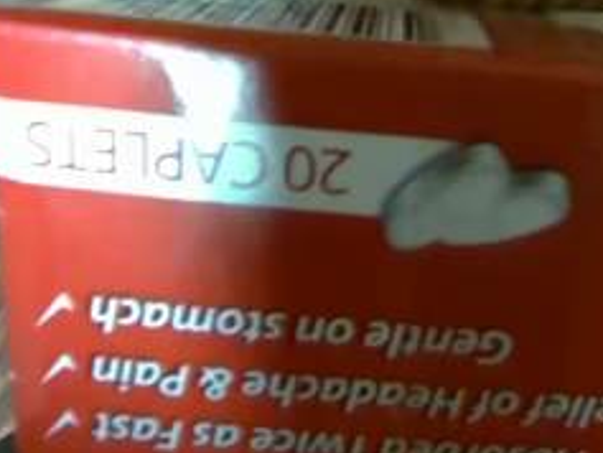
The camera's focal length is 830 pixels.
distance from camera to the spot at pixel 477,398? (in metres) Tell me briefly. 0.062 m.
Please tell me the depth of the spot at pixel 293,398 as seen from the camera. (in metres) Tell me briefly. Approximately 0.064 m.
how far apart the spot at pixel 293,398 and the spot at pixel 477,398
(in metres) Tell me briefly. Around 0.014 m.
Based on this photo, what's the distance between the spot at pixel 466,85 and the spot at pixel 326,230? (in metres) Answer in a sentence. It comes to 0.014 m.
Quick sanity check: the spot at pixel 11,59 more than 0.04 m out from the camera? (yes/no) yes
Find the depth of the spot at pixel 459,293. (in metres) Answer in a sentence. It's 0.059 m away.
